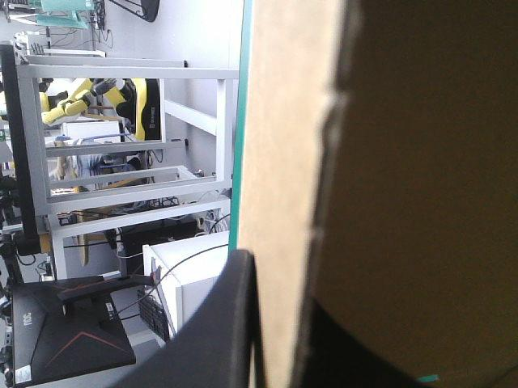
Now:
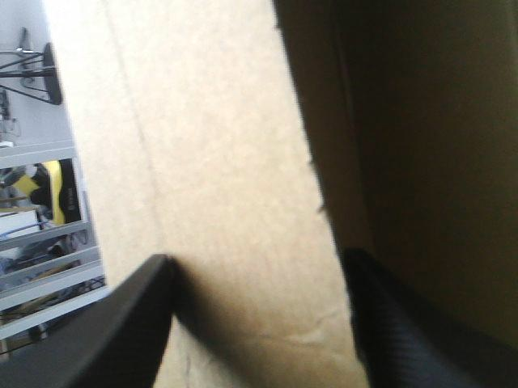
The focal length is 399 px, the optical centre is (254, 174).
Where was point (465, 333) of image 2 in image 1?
on the gripper
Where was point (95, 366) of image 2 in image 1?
on the gripper
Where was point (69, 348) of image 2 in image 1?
on the gripper
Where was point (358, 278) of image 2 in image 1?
on the gripper
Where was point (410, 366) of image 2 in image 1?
on the gripper
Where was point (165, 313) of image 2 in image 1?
on the gripper
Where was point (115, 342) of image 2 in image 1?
on the gripper
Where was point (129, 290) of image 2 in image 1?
on the gripper
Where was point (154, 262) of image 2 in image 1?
on the gripper
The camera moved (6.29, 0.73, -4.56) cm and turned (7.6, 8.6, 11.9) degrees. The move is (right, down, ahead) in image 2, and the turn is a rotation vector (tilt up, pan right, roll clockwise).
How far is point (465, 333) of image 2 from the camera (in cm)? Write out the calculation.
In image 1: it moves with the camera, so can't triangulate
Estimated depth ≈ 7.4 cm
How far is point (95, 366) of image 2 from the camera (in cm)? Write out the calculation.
In image 1: it moves with the camera, so can't triangulate
Estimated depth ≈ 6.8 cm
